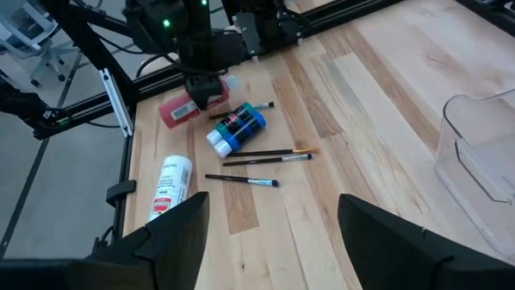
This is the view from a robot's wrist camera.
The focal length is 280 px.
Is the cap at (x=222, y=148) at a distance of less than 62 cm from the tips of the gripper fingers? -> Yes.
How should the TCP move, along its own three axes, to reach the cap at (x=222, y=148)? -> Left by 5.5 cm, then down by 9.9 cm, then forward by 35.8 cm.
